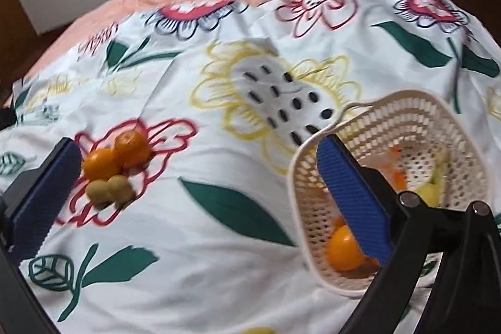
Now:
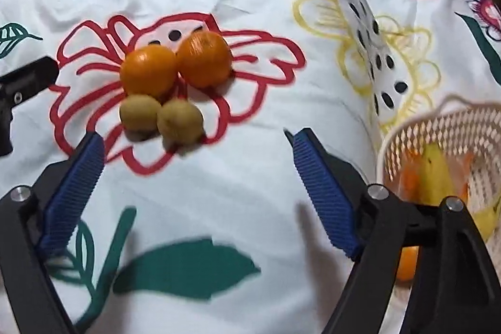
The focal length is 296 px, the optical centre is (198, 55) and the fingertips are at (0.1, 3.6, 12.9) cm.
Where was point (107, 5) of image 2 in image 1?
[73, 127]
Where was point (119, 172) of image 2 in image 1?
[90, 227]
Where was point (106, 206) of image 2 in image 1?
[82, 246]
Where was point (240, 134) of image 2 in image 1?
[152, 186]
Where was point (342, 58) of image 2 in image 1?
[228, 118]
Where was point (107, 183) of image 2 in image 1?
[83, 234]
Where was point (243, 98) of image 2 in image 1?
[157, 165]
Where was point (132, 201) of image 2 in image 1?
[96, 240]
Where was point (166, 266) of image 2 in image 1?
[109, 266]
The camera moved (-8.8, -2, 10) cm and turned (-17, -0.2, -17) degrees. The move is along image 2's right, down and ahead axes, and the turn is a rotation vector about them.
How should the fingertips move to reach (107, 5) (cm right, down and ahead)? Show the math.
Same point in image 1: (73, 127)
Lens distortion: too large to triangulate
Estimated depth ≈ 28.4 cm
Right of the camera ≈ -9.2 cm
Down from the camera ≈ -5.0 cm
From the fingertips = (right, down, depth) − fingertips = (-9.2, -5.0, 28.4) − (0.1, 3.6, 12.9) = (-9.3, -8.6, 15.5) cm
Would closing now pinch that exact spot? no
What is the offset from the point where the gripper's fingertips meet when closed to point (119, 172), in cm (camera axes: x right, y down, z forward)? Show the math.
Same point in image 1: (90, 227)
Lens distortion: too large to triangulate
Estimated depth ≈ 16.9 cm
Right of the camera ≈ -4.9 cm
Down from the camera ≈ 7.3 cm
From the fingertips = (right, down, depth) − fingertips = (-4.9, 7.3, 16.9) − (0.1, 3.6, 12.9) = (-5.0, 3.7, 4.0) cm
Would closing now pinch that exact spot? no
